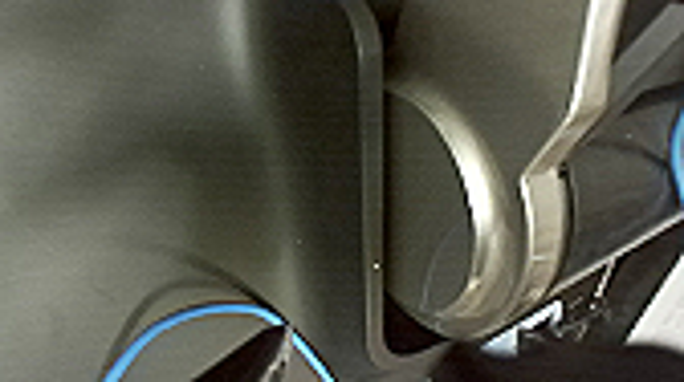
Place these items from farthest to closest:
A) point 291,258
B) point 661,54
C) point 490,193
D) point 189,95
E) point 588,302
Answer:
point 588,302
point 291,258
point 189,95
point 490,193
point 661,54

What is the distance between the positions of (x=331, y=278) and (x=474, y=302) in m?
0.069

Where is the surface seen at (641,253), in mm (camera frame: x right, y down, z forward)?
(750, 133, 898)

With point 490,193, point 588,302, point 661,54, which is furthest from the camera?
point 588,302

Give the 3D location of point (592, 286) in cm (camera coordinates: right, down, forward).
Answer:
(24.3, 8.2, 34.7)

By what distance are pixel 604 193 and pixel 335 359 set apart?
154mm

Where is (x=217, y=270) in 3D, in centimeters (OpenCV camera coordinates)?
(-5.5, 3.2, 16.8)

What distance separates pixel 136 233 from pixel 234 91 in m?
0.071

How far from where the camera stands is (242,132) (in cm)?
15.9

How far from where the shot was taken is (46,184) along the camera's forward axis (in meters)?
0.131

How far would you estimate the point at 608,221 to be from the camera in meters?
0.134

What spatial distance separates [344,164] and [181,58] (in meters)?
0.077

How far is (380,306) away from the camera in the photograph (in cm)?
17.8

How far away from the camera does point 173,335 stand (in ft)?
0.534

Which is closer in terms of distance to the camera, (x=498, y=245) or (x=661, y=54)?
(x=661, y=54)

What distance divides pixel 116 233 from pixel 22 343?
0.167 feet

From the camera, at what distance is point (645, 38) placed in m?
0.092

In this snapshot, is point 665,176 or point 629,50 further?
point 665,176

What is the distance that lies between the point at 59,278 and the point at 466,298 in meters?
0.154

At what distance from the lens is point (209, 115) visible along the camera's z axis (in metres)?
0.153

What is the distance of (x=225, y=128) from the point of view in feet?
0.513

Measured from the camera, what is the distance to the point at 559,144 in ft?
0.346

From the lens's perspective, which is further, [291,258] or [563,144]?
[291,258]
